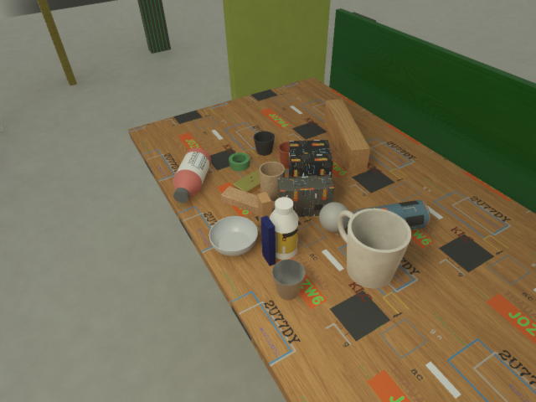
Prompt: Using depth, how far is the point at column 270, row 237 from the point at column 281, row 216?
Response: 1.5 in

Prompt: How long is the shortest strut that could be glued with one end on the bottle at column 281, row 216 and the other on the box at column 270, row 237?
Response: 0.2 in

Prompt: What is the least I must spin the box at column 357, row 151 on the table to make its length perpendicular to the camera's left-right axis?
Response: 6 degrees

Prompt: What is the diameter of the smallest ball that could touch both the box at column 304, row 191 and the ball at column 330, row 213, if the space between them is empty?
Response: 0.3 in

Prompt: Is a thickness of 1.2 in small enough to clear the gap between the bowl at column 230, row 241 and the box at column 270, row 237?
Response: no

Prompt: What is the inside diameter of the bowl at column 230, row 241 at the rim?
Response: 3.4 in

